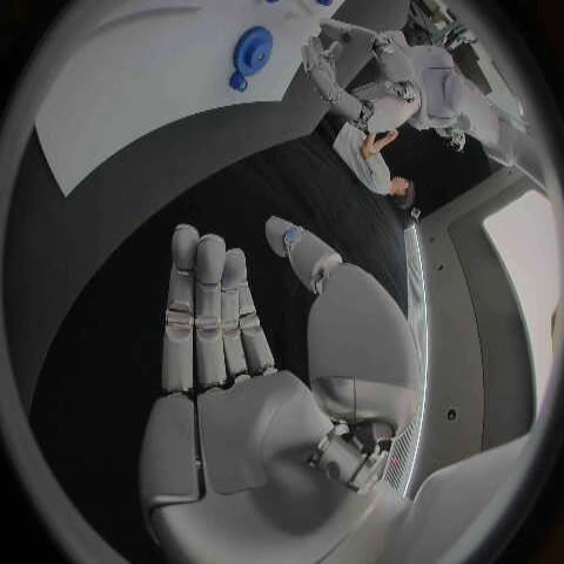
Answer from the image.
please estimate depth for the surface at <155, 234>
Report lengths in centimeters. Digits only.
23.4

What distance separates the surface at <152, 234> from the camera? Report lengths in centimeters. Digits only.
23.0

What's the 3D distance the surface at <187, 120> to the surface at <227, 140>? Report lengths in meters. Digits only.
0.128

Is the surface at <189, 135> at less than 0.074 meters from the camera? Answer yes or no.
no

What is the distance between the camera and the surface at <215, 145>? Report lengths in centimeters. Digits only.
24.7

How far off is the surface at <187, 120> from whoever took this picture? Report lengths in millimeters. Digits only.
151

